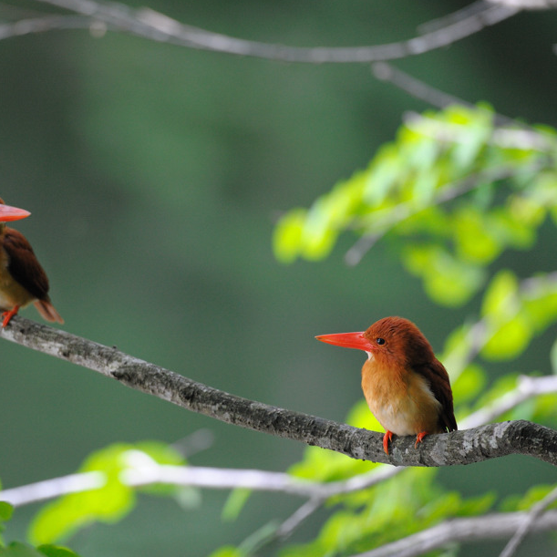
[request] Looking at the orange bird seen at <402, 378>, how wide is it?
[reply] 7.9 centimeters.
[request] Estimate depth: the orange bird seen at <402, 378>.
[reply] 93.7 centimeters.
